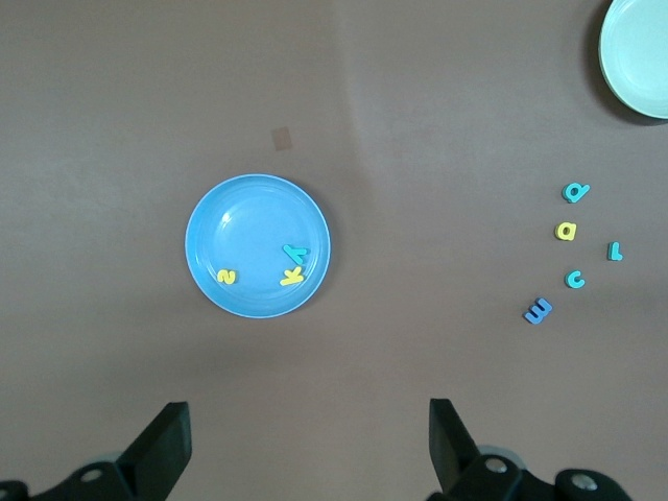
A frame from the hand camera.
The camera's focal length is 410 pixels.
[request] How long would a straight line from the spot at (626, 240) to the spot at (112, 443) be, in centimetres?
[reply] 82.2 centimetres
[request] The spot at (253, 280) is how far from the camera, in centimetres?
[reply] 57.8 centimetres
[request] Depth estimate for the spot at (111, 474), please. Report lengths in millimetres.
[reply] 104 millimetres
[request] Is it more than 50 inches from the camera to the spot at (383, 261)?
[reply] no
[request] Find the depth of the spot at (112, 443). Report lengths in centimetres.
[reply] 61.4 centimetres
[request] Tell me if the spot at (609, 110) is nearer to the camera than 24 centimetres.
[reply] no
